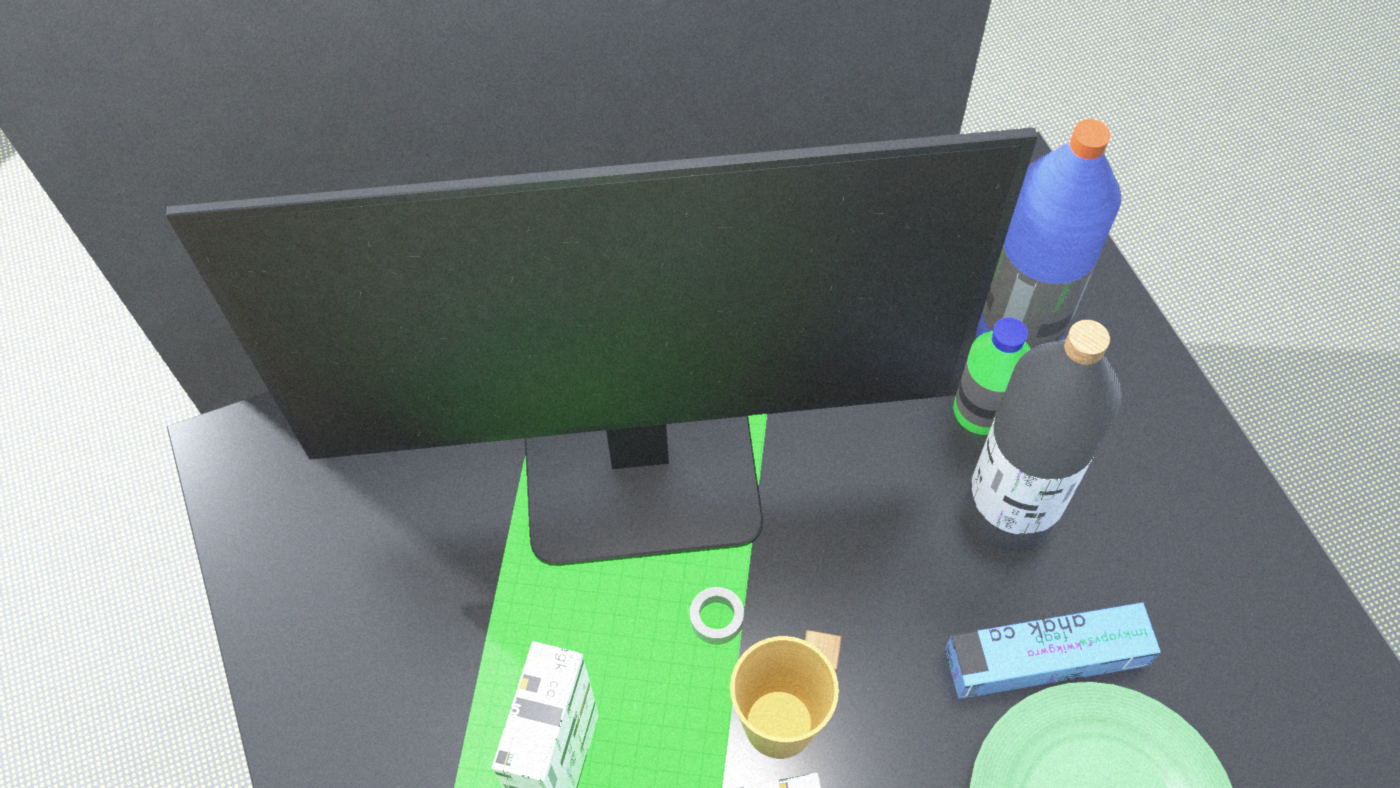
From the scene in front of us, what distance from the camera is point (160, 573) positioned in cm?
199.6

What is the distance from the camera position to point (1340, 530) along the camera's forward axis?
6.590 ft

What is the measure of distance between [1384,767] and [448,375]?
2.836 ft

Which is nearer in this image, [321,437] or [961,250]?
[961,250]

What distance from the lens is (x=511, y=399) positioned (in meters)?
1.142

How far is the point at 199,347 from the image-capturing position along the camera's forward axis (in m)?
1.505

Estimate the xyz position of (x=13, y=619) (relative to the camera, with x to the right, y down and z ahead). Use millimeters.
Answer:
(-996, 327, 1964)

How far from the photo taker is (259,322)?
3.289ft

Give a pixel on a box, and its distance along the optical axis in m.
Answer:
[548, 722], 1.017 m

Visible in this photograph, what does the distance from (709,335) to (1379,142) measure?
178.3cm

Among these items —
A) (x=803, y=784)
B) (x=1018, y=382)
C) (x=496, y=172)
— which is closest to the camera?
(x=803, y=784)

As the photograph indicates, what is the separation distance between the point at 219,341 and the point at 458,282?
0.637m

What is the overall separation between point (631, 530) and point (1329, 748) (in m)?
0.643

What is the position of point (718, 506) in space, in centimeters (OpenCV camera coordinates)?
(1.7, 10.6, 127.9)

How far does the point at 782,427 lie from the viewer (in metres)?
1.334

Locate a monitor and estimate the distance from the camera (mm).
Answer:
(618, 316), 1047 mm

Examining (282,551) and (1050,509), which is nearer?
(1050,509)

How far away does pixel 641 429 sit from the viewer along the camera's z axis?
4.051 ft

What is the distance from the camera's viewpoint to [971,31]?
1.570 metres
